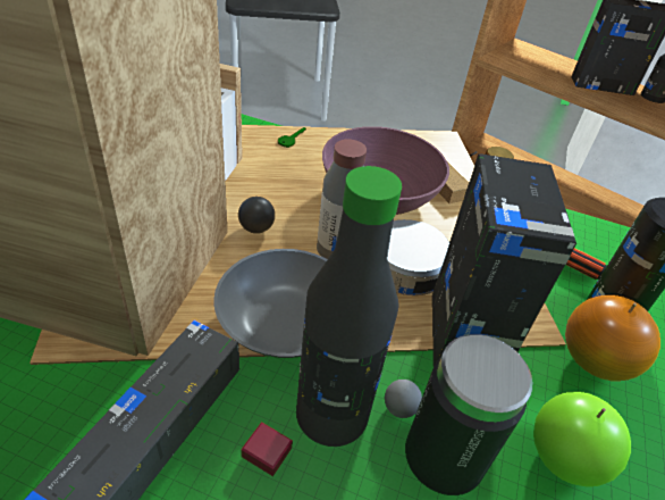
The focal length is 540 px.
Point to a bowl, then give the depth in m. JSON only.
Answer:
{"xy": [267, 300], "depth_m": 0.515}

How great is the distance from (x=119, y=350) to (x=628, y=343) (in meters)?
0.425

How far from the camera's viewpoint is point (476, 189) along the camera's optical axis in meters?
0.417

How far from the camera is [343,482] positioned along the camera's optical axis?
401 millimetres

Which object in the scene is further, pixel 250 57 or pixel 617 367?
pixel 250 57

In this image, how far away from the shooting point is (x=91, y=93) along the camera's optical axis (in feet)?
0.985

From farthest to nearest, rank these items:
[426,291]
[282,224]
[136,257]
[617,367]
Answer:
[282,224] > [426,291] > [617,367] > [136,257]

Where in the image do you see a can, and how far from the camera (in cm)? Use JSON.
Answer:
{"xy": [415, 257], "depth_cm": 53.3}

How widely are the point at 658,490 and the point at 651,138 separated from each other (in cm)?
169.2

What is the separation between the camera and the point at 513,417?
0.337m

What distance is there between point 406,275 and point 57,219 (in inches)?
11.87

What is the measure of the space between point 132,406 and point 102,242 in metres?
0.117

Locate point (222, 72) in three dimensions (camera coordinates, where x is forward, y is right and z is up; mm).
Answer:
(572, -116, 188)

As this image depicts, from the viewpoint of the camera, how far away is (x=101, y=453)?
358 millimetres

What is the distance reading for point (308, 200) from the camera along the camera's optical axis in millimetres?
639

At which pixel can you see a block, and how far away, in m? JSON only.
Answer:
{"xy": [267, 449], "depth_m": 0.399}

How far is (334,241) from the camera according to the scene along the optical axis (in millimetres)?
548

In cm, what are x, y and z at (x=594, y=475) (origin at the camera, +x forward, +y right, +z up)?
(38.2, 18.6, -16.0)

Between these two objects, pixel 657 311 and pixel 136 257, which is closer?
pixel 136 257

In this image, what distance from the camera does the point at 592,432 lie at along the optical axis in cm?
38.2
